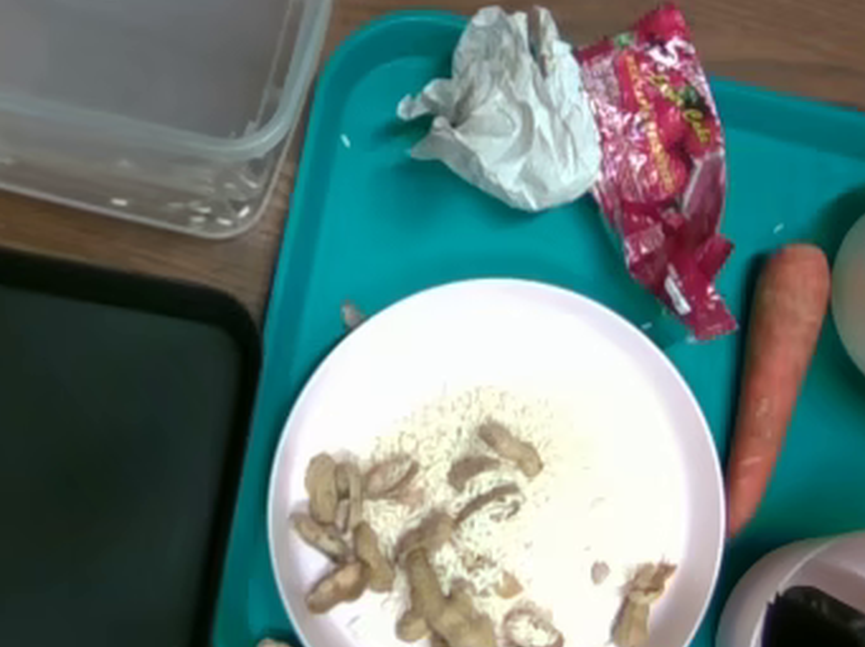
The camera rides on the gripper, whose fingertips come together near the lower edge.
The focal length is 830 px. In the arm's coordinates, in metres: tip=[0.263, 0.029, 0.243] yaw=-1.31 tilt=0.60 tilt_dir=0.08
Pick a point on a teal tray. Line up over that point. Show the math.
Teal tray: pixel (396, 232)
Spot straight below the gripper: (297, 488)
Offset right in the picture ≈ 0.041 m
Offset up in the picture ≈ 0.109 m
Picture right, in the arm's axes = (cos(yaw), sin(yaw)) = (cos(-1.31), sin(-1.31)) = (0.258, -0.966)
Picture up, in the arm's axes = (-sin(yaw), cos(yaw)) = (0.966, 0.258)
Move = offset right × picture right + offset up × picture up = 0.041 × (0.258, -0.966) + 0.109 × (0.966, 0.258) = (0.116, -0.011) m
Goal = tip + move = (0.263, 0.029) + (0.116, -0.011) = (0.379, 0.018) m
Length of the move = √(0.116² + (-0.011)²) = 0.117 m
Lined up before the move (within 0.02 m)? 0.117 ≥ 0.02, so no
